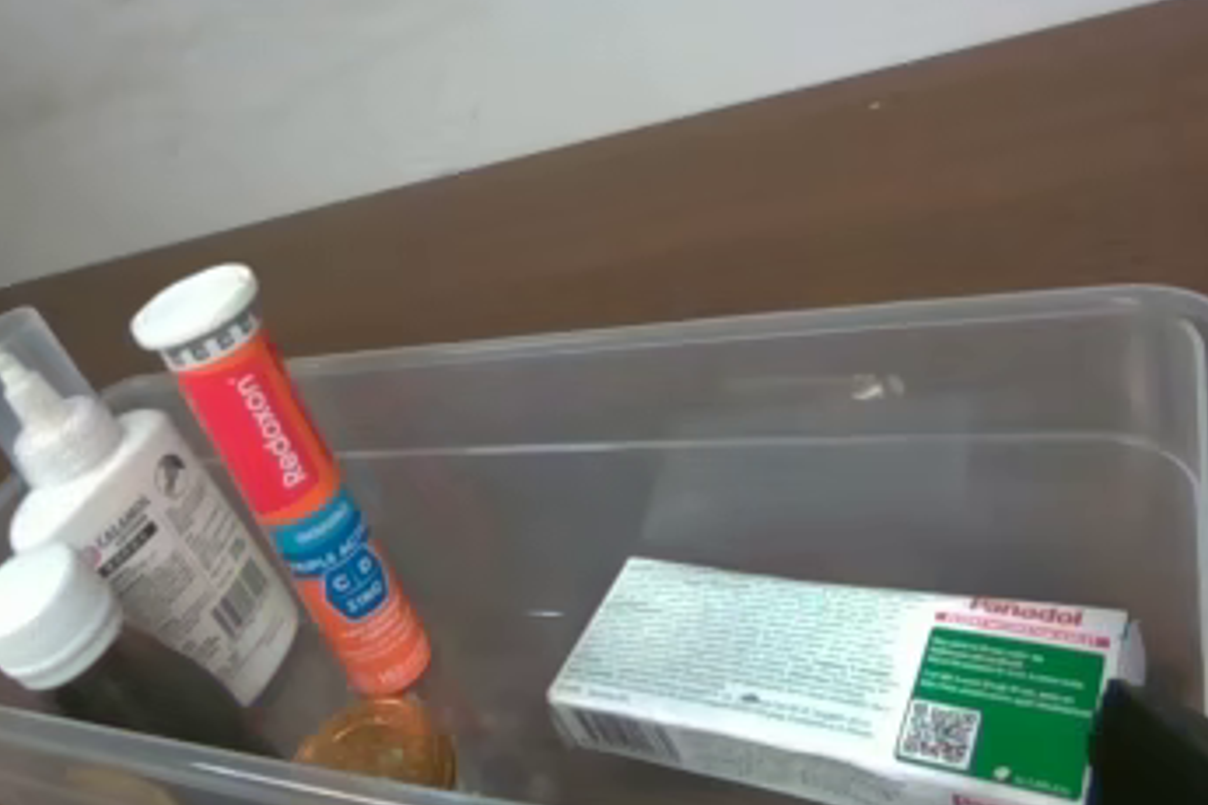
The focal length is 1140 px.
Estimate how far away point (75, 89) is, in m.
0.777
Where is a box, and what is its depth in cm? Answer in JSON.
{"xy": [891, 705], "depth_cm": 23.9}
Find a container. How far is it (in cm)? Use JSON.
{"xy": [999, 446], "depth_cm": 24.7}
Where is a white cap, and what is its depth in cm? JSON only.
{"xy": [43, 607], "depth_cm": 25.8}
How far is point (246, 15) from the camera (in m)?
0.697
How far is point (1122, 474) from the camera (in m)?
0.231
